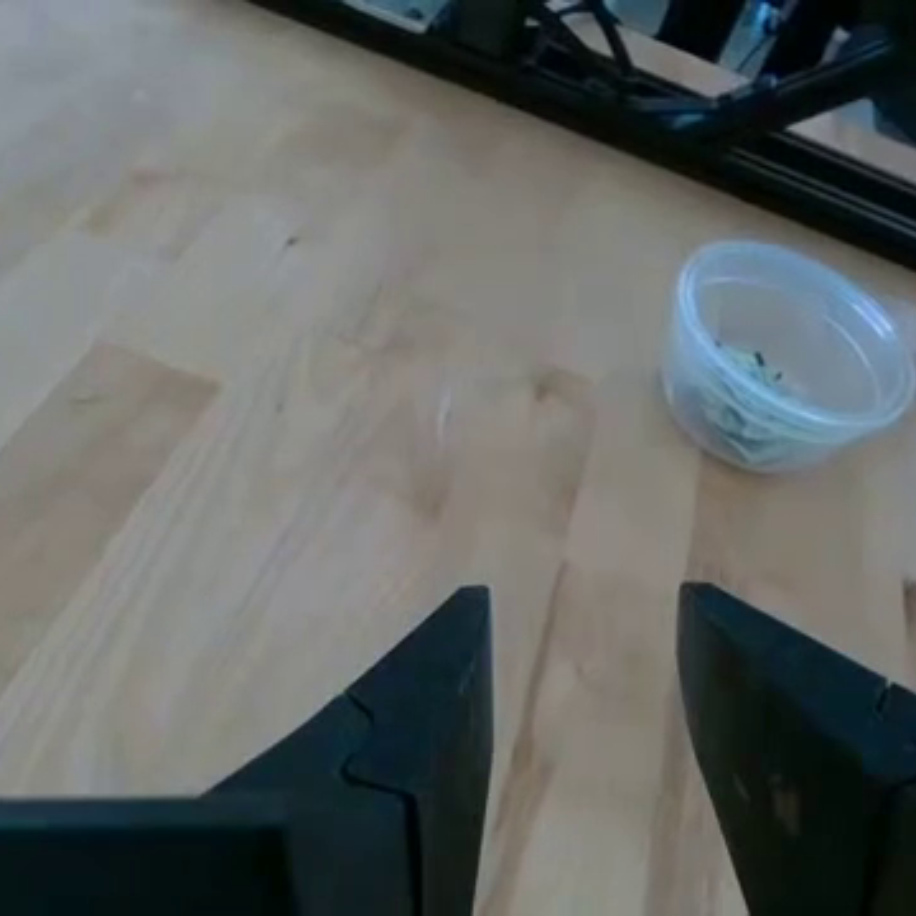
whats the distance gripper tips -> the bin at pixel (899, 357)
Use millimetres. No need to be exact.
Approximately 281 mm

